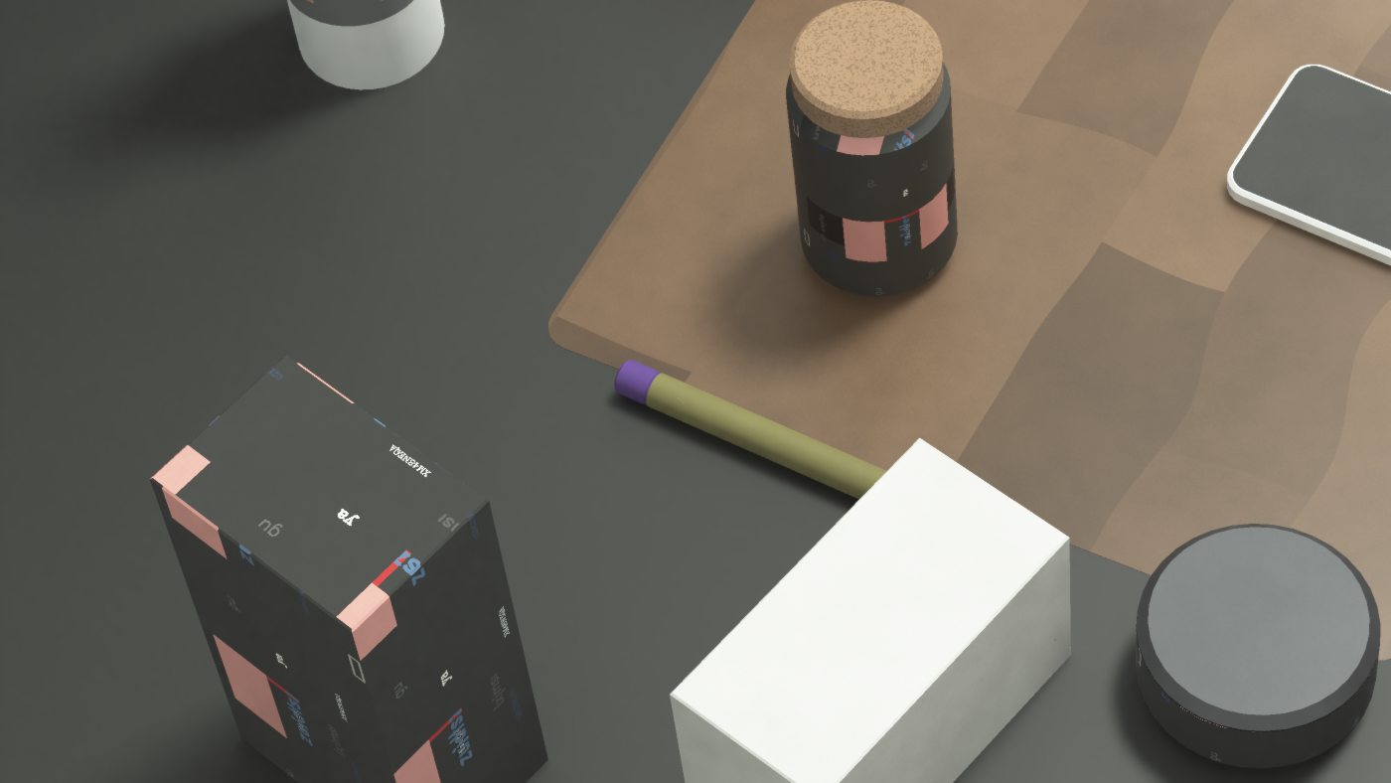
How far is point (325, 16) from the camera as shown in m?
1.59

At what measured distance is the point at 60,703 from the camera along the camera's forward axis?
57.91 inches

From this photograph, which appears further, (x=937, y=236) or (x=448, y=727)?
(x=937, y=236)

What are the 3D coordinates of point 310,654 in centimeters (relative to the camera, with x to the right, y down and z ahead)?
(-12.7, 8.6, 132.4)

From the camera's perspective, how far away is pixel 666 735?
1442mm

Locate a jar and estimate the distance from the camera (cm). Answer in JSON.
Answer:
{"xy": [872, 148], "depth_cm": 146.4}

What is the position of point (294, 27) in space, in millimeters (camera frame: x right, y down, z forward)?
(-162, -147, 1623)

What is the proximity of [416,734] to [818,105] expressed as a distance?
0.28 metres

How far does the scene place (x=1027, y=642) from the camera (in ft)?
4.61

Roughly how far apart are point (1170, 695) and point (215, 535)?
0.34 metres

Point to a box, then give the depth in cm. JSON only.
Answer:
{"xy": [350, 594], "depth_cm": 128.3}

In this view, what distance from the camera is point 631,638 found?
1466 mm

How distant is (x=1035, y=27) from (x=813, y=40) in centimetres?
17.0

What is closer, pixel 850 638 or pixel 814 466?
pixel 850 638

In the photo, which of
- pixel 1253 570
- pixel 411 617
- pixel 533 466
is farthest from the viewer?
pixel 533 466

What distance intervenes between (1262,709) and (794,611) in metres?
0.17

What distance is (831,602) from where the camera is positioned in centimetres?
137.4

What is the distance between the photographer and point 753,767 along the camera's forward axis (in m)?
1.35

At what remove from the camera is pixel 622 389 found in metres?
1.52
